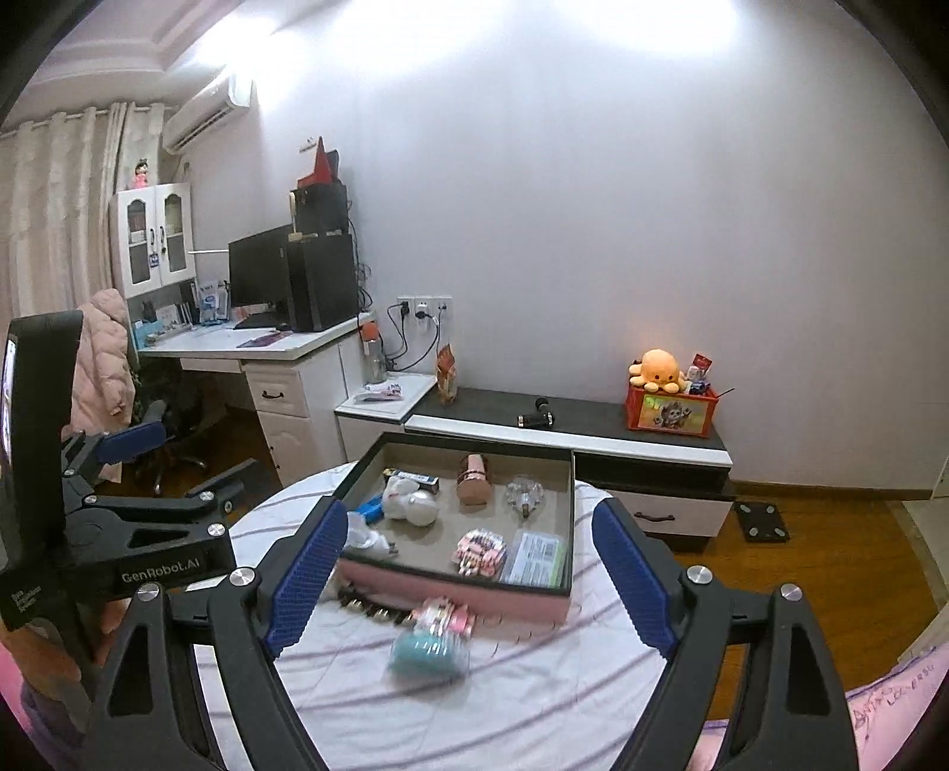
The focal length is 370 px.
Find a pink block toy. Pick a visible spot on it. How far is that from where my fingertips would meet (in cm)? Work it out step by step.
Where the fingertips would meet: at (470, 507), depth: about 12.9 cm
Pink block toy: at (481, 552), depth: about 35.7 cm
Ahead = object depth - fingertip depth = 35.7 - 12.9 = 22.8 cm
Right of the fingertips: about 1.3 cm
Down from the fingertips: about 11.4 cm
Distance = sqrt(ahead^2 + right^2 + down^2) = sqrt(22.8^2 + 1.3^2 + 11.4^2) = 25.5 cm
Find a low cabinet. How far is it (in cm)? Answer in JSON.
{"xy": [570, 424], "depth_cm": 124.5}
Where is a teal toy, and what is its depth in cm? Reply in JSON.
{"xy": [430, 650], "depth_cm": 24.3}
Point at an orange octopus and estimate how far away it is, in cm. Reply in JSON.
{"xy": [656, 368], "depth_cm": 110.4}
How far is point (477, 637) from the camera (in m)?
0.291
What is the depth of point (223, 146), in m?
1.386
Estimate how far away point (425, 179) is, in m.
1.233
